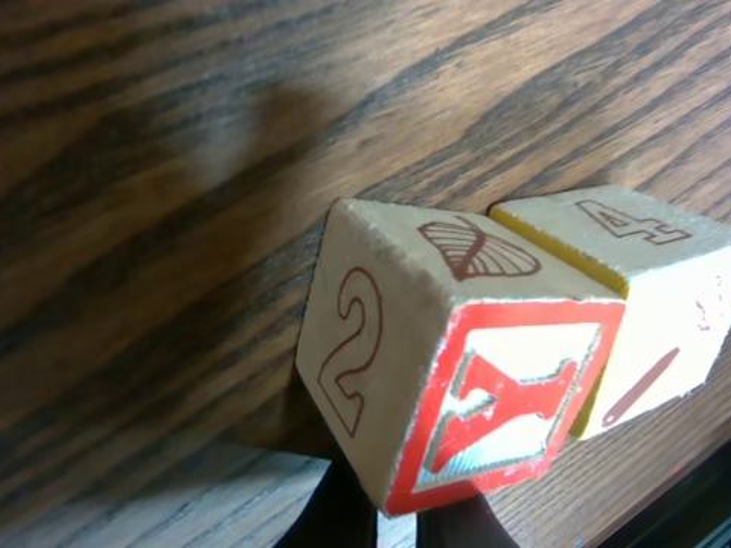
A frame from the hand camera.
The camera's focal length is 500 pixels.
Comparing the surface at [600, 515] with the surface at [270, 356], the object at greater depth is the surface at [600, 515].
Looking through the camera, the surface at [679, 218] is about 8 cm away.
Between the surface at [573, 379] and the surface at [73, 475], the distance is 7 cm.
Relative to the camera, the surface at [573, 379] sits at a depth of 6 cm.
